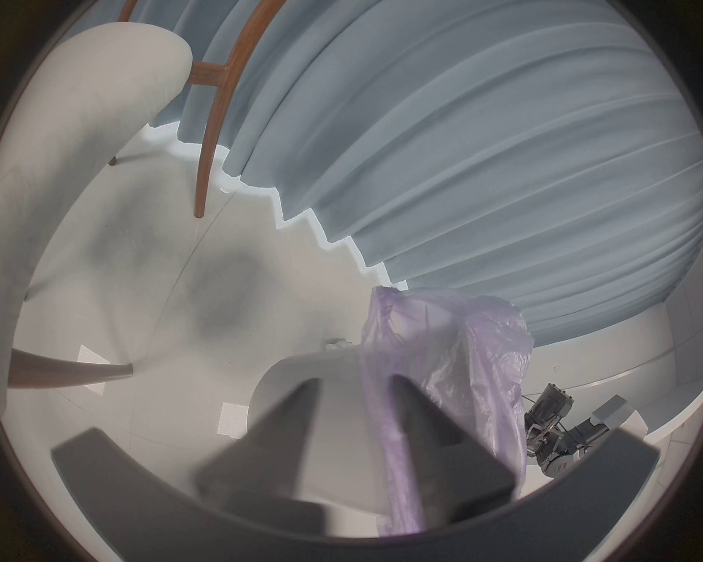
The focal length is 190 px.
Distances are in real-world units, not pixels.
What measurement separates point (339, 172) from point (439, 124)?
0.945 ft

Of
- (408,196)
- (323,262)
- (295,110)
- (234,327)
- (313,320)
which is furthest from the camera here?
(323,262)

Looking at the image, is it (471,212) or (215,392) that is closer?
(215,392)

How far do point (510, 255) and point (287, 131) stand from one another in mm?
882

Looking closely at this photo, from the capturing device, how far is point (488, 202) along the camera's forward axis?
1.543 ft

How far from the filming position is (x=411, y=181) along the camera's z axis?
1.526 ft

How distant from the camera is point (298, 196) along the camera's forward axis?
0.535 meters

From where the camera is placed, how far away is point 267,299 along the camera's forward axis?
20.11 inches

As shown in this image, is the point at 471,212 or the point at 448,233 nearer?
the point at 471,212

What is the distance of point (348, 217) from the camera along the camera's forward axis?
0.630 m

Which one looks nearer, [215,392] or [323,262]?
[215,392]

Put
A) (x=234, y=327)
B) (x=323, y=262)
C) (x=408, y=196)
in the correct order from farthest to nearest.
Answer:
(x=323, y=262)
(x=408, y=196)
(x=234, y=327)

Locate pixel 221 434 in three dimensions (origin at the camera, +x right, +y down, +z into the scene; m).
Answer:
(-0.296, 0.350, 0.309)

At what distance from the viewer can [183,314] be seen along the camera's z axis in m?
0.350

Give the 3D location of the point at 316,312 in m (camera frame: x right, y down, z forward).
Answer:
(-0.111, 0.100, 0.616)

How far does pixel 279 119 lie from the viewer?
35.0 cm

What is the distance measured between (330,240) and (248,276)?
13.35 inches

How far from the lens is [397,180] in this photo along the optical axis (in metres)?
0.485

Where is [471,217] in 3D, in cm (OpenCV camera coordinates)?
(38.0, -20.3, 51.9)

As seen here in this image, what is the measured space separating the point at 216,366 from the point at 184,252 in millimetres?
291

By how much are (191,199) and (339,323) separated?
2.012 ft

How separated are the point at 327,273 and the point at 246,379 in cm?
43.8

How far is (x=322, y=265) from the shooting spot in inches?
27.17
